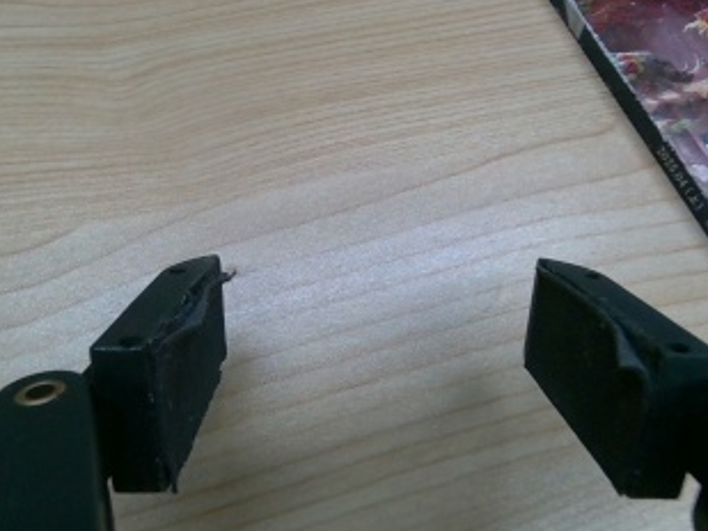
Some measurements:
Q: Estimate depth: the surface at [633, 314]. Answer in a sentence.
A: The surface at [633, 314] lies at roughly 7.5 cm from the camera.
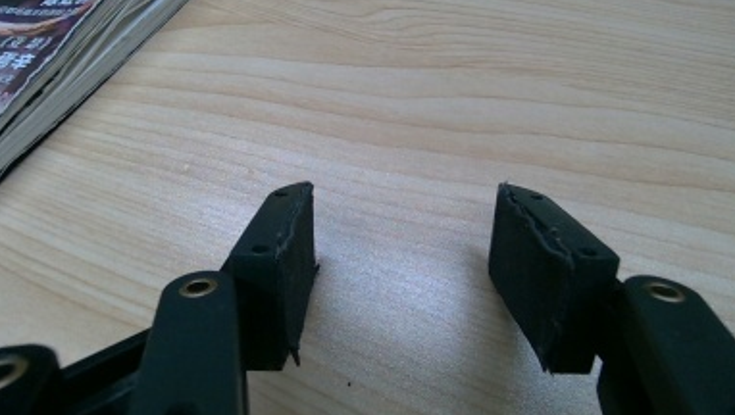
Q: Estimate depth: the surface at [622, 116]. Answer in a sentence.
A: The surface at [622, 116] lies at roughly 14.1 cm from the camera.
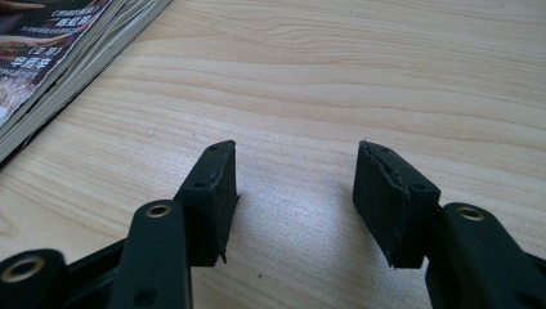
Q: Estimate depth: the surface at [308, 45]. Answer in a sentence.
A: The surface at [308, 45] lies at roughly 16.5 cm from the camera.
